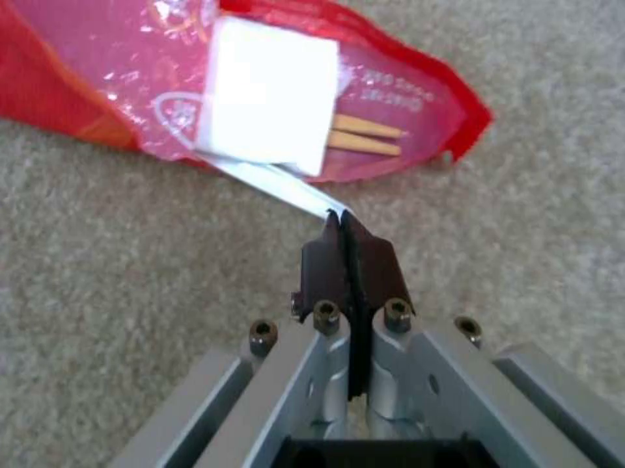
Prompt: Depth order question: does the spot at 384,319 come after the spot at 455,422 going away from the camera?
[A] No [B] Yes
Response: B

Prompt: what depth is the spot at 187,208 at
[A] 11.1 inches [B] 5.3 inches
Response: B

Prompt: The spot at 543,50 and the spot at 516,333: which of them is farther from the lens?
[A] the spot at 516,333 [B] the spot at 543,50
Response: B

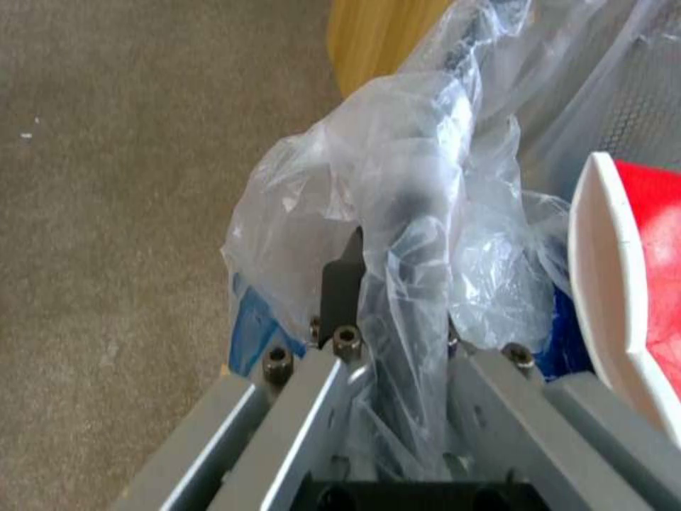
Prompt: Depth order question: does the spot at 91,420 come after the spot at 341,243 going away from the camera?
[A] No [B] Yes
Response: B

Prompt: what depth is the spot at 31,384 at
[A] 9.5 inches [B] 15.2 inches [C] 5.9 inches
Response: B

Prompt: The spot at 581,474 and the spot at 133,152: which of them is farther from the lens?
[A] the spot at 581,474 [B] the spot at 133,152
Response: B

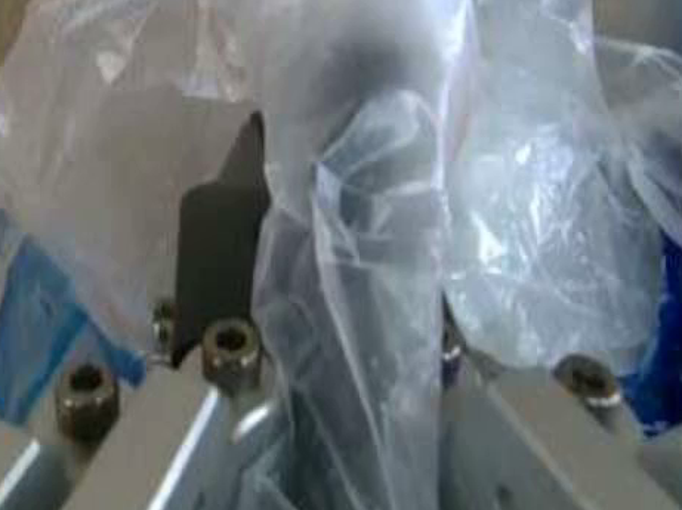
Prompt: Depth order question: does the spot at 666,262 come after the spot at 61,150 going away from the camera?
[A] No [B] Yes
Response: B

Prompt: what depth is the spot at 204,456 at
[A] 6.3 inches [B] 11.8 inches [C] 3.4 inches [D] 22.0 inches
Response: C

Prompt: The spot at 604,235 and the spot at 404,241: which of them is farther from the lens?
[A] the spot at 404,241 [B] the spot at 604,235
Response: B

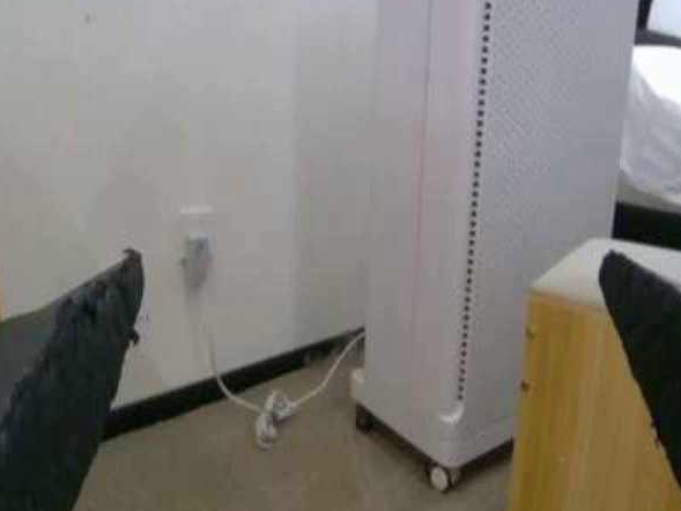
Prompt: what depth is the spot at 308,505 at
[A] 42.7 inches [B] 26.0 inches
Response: A

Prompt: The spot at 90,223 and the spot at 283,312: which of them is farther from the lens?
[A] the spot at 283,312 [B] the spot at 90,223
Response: A

